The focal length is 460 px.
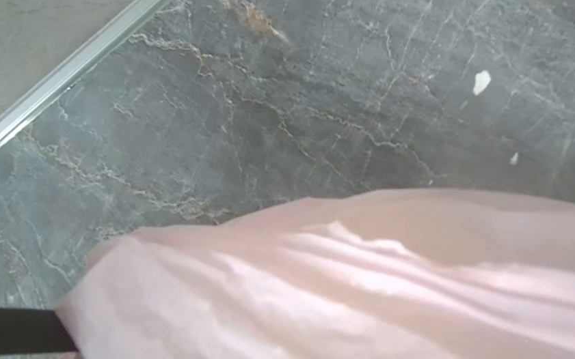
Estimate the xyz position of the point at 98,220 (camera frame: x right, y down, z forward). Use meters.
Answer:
(-0.084, 0.019, 0.230)

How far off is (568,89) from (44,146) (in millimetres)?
248

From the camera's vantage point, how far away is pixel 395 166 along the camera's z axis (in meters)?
0.181

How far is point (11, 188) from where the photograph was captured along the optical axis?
0.259 m

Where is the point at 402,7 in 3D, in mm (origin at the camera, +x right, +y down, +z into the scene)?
(53, -72, 207)

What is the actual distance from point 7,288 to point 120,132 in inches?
3.32

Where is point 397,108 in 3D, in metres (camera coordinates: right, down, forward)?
(0.047, -0.027, 0.190)

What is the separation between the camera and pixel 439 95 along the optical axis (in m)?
0.185

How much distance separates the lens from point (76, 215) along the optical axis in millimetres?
236

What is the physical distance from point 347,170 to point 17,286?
16.1 centimetres

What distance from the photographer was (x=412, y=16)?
20.3cm

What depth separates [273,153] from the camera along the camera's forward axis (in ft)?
0.677

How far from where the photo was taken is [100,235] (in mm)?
227

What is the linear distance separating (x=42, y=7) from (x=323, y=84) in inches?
8.42

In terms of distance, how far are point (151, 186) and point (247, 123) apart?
52 millimetres

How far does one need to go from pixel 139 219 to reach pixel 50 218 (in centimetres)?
5.0

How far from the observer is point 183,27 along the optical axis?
0.254 m

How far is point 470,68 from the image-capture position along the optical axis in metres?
0.183
